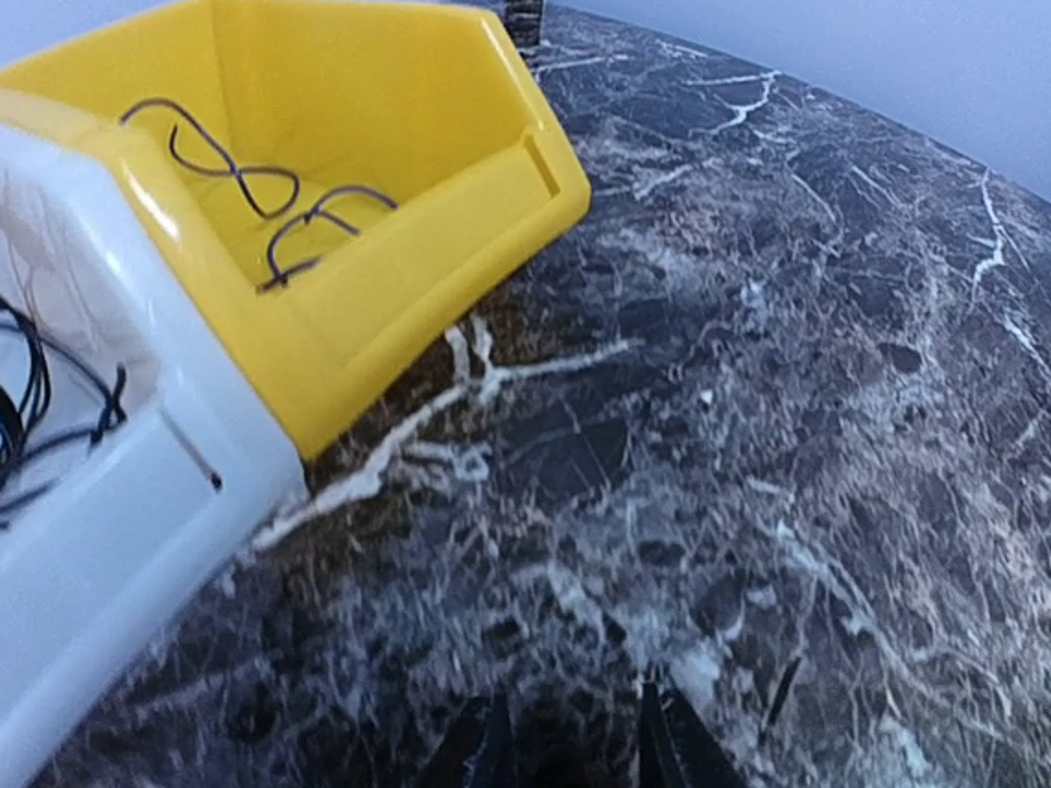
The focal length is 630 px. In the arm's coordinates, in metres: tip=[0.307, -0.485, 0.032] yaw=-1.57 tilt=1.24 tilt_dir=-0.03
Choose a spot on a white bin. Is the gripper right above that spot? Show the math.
White bin: at (117, 512)
Going straight down, the gripper lands at: (567, 743)
Offset right in the picture ≈ -0.075 m
Offset up in the picture ≈ 0.016 m
Picture right, in the arm's axes = (cos(yaw), sin(yaw)) = (cos(-1.57), sin(-1.57)) = (0.001, -1.000)
Picture up, in the arm's axes = (-sin(yaw), cos(yaw)) = (1.000, 0.001)
Move = offset right * picture right + offset up * picture up = -0.075 * (0.001, -1.000) + 0.016 * (1.000, 0.001) = (0.016, 0.075) m
Goal = tip + move = (0.307, -0.485) + (0.016, 0.075) = (0.323, -0.410) m
Length of the move = sqrt(0.016^2 + 0.075^2) = 0.077 m
Lined up (within 0.02 m)? 0.077 >= 0.02, so no
